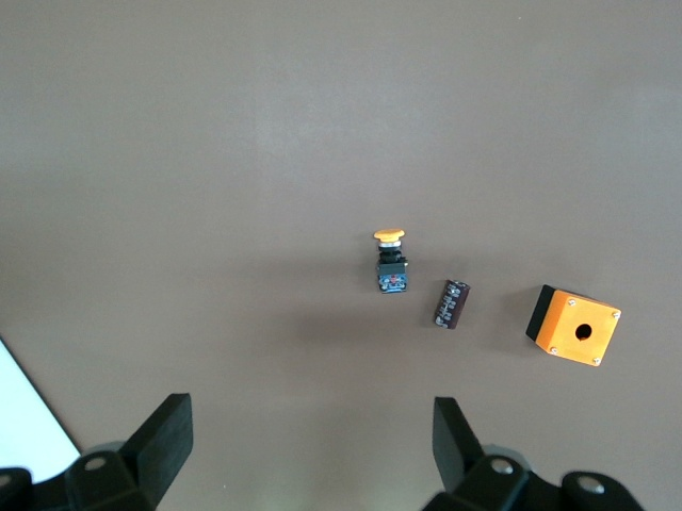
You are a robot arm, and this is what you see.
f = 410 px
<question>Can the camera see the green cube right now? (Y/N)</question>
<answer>N.</answer>
